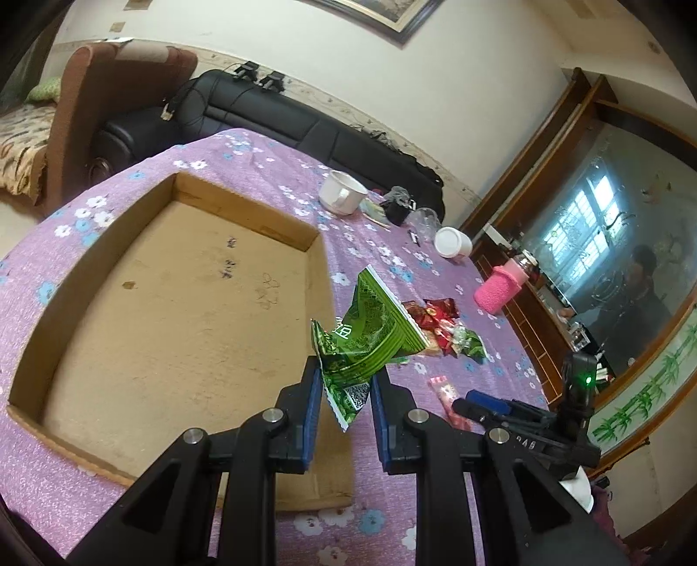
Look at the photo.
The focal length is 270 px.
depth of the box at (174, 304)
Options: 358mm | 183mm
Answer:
183mm
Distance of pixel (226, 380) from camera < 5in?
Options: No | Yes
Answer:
No
